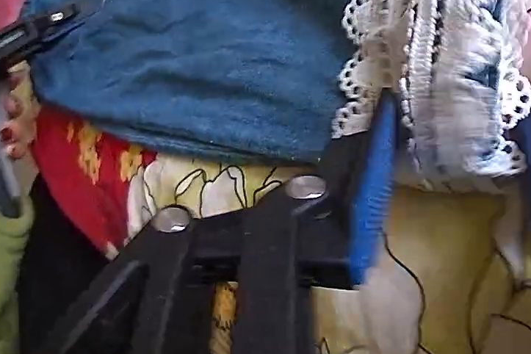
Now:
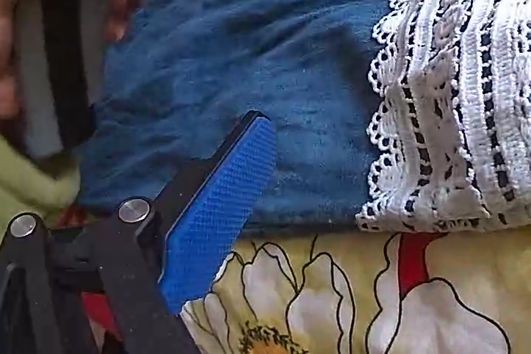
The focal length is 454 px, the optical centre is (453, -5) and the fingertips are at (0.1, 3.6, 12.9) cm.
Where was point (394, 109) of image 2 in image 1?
[369, 59]
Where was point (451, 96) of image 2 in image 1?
[405, 58]
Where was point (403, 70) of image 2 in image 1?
[379, 23]
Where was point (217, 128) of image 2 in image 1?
[203, 49]
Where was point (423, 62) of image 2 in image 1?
[395, 18]
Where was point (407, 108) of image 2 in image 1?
[382, 62]
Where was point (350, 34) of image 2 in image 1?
out of view
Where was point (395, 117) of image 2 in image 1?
[369, 68]
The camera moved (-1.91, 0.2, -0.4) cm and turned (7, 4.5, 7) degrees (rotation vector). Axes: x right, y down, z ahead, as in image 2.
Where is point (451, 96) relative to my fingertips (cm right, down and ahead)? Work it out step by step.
Match in image 1: (405, 58)
Lens distortion: small
With the camera's turn undone = (405, 58) rotated by (-7, -4.5, -7) degrees = (379, 125)
Shift in x = 379 - 451 = -72 px
Pixels from centre = 379 - 453 = -74 px
Depth = (focal length * move right - pixels from centre * move ahead) / shift = (454 * (-1.91) - (-74) * (-0.4)) / (-72) = (-867.14 - 29.6) / (-72) = -896.74 / (-72) = 12.5 cm
Right of the camera = (x - centre x) * depth / focal length = (451 - 453) * 12.5 / 454 = -0.1 cm
Down from the camera = (y - centre y) * depth / focal length = (96 - (-5)) * 12.5 / 454 = 2.8 cm
Offset = (right, down, depth) - fingertips = (-0.1, 2.8, 12.5) - (0.1, 3.6, 12.9) = (-0.2, -0.8, -0.4) cm
Is that point where the fingertips would close? yes
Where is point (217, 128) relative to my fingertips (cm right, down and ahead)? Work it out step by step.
Match in image 1: (203, 49)
Lens distortion: large, but it has little effect on this depth
With the camera's turn undone = (203, 49) rotated by (-7, -4.5, -7) degrees = (159, 145)
Shift in x = 159 - 217 = -58 px
Pixels from centre = 159 - 453 = -294 px
Depth = (focal length * move right - pixels from centre * move ahead) / shift = (454 * (-1.91) - (-294) * (-0.4)) / (-58) = (-867.14 - 117.6) / (-58) = -984.74 / (-58) = 17.0 cm
Right of the camera ~ -10.1 cm
Down from the camera ~ 5.7 cm
Offset = (right, down, depth) - fingertips = (-10.1, 5.7, 17.0) - (0.1, 3.6, 12.9) = (-10.2, 2.1, 4.1) cm
Is that point where the fingertips would close? no
